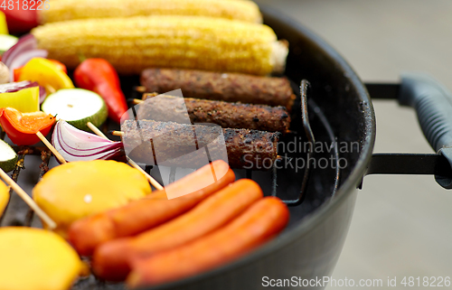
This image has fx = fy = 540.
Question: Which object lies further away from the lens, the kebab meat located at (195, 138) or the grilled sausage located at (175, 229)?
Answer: In this photo, of the kebab meat located at (195, 138) and the grilled sausage located at (175, 229), the more distant one is the kebab meat.

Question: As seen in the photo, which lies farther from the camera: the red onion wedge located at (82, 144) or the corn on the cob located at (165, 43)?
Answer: Comparing the red onion wedge located at (82, 144) with the corn on the cob located at (165, 43), the object at greater depth is the corn on the cob.

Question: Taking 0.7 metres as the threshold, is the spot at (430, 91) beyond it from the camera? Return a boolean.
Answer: false

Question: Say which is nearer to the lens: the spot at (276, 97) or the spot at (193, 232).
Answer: From the camera's viewpoint, the closer of the spot at (276, 97) and the spot at (193, 232) is the spot at (193, 232).

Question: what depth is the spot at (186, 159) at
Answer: From where the picture was taken, the spot at (186, 159) is about 0.356 metres away.

